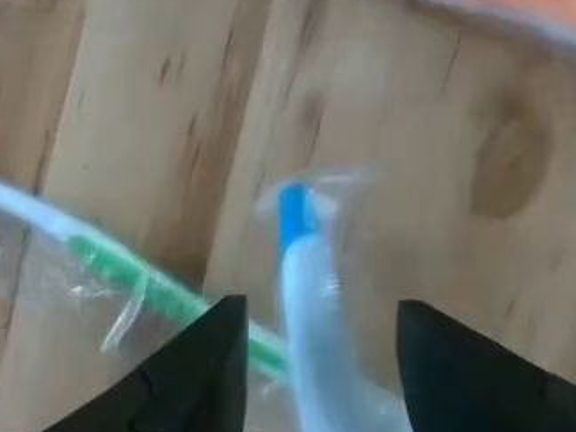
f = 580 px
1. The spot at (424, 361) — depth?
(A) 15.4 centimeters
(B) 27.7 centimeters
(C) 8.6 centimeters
(C)
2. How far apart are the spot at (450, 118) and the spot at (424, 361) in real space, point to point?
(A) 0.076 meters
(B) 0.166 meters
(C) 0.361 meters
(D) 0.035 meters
(A)
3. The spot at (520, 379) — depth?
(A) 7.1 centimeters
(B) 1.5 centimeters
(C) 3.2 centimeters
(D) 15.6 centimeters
(A)
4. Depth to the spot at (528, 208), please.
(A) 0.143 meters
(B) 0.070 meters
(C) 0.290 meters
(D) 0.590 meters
(A)
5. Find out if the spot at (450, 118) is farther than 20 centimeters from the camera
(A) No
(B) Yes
(A)
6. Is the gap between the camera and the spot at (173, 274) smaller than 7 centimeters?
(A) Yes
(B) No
(B)
